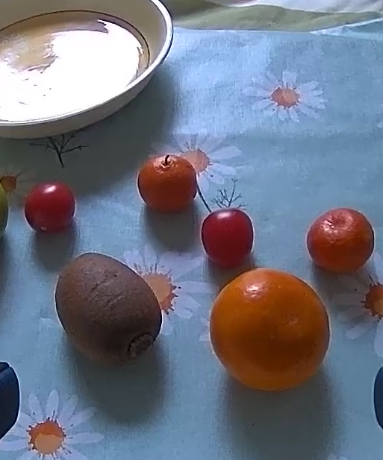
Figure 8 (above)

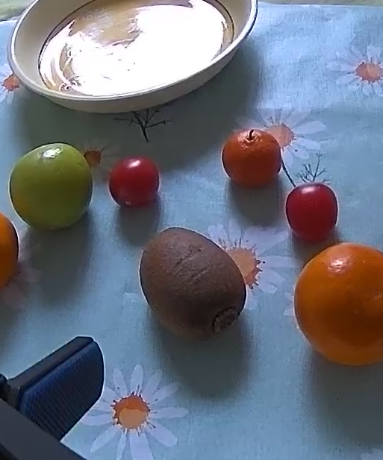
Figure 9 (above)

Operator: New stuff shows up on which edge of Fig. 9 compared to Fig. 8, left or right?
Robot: left
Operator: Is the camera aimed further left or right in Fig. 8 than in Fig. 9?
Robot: right
